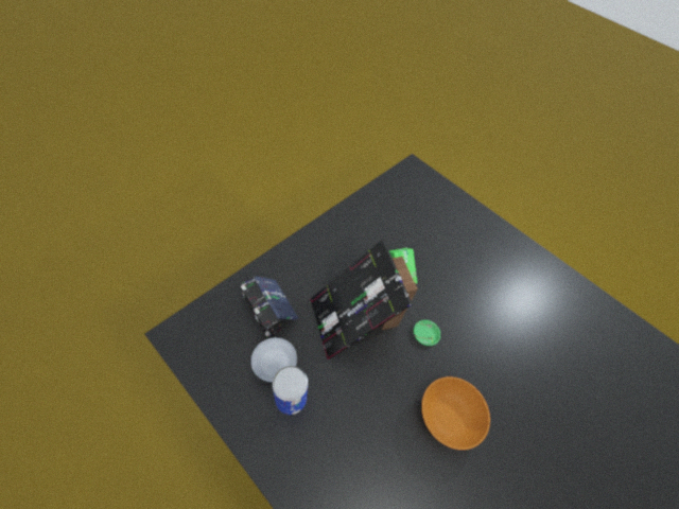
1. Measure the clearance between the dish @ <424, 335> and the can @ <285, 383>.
288 mm
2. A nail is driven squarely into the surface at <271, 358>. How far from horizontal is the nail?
90 deg
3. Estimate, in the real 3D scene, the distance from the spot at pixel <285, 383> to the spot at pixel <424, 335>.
375 mm
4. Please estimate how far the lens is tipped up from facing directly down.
34 deg
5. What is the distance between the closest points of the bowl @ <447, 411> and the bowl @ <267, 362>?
280 mm
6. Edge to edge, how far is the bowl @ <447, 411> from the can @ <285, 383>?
242 mm
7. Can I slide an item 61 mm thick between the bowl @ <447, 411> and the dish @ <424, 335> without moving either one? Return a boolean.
true
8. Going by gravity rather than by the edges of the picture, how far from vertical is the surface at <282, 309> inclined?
39 deg
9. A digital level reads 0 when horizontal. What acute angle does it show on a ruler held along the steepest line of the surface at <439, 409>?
1 deg
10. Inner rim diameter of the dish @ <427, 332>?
61 mm
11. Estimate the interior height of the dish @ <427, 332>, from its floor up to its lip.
8 mm
